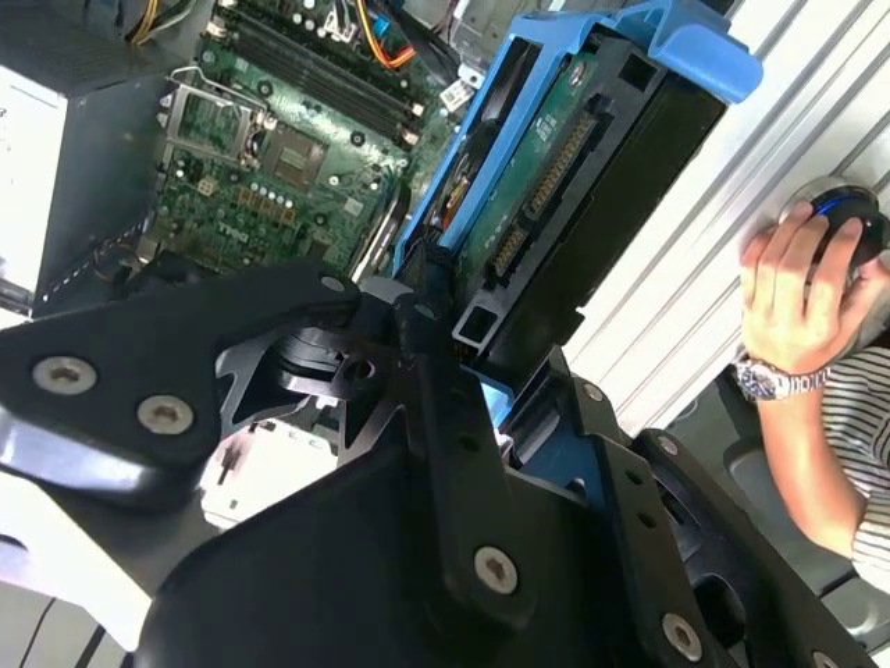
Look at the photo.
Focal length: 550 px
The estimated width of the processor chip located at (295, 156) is 4.1 centimeters.
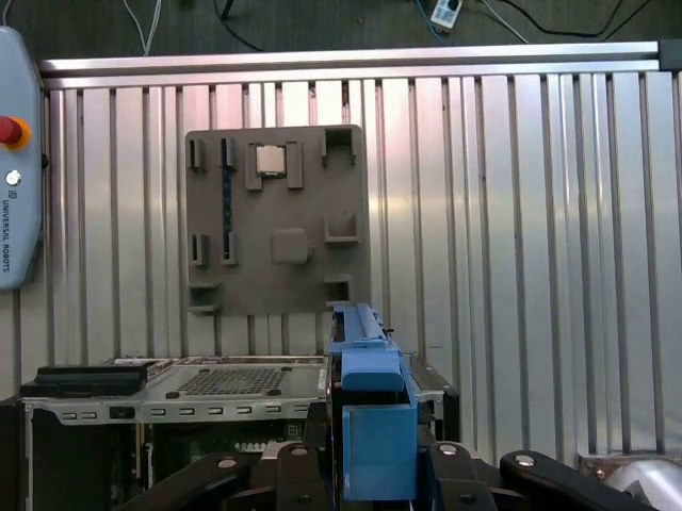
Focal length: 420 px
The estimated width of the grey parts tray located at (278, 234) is 20.9 centimeters.
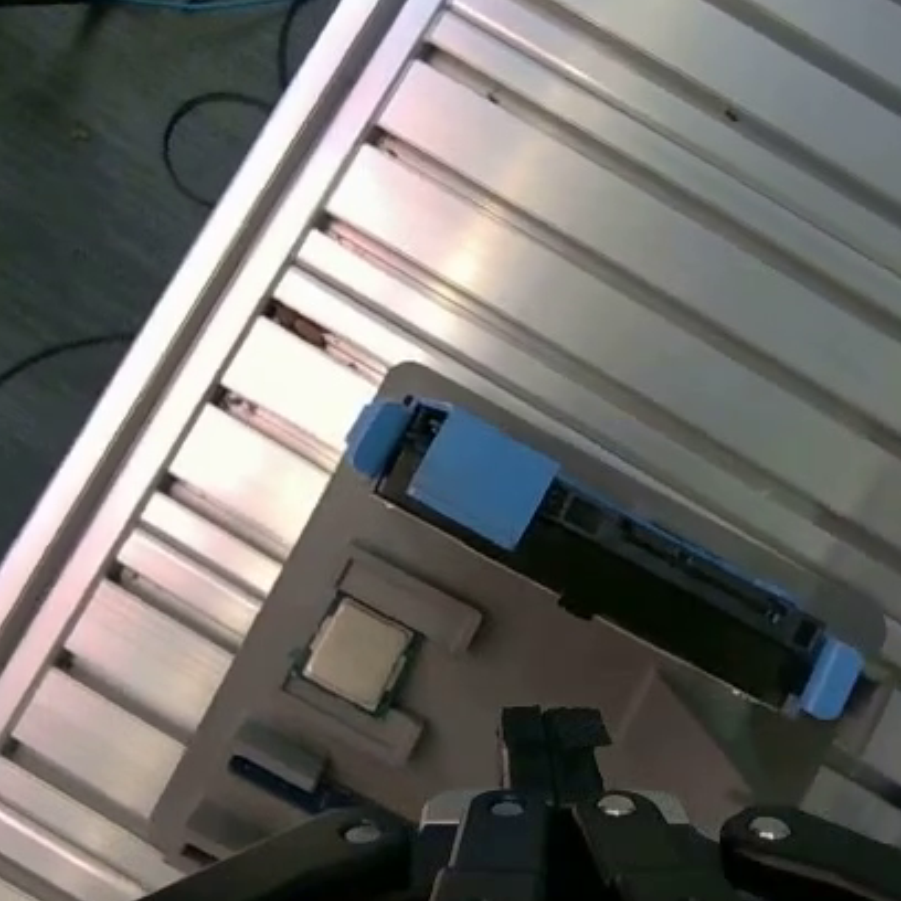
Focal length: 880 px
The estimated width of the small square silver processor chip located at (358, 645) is 3.3 centimeters.
